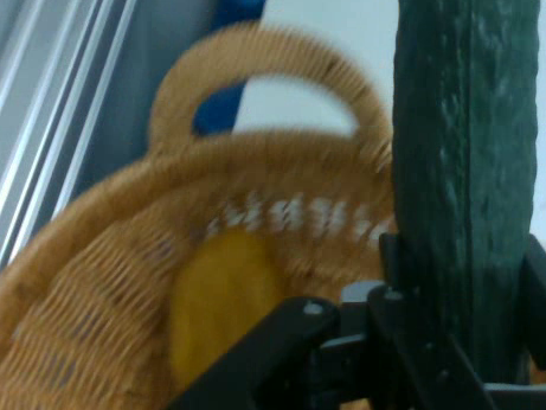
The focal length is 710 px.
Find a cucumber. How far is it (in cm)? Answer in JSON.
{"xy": [470, 96], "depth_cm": 13.8}
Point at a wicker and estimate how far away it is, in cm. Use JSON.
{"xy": [70, 335], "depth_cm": 33.8}
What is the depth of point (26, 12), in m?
0.442
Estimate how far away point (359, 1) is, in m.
0.454
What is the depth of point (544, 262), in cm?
15.0
